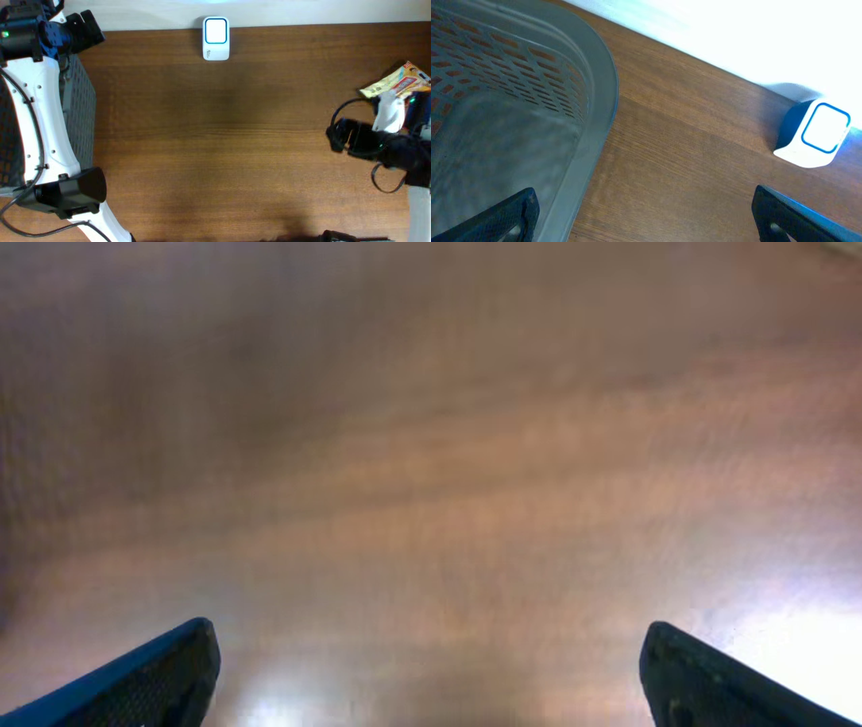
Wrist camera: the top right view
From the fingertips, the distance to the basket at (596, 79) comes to 9.9 cm.
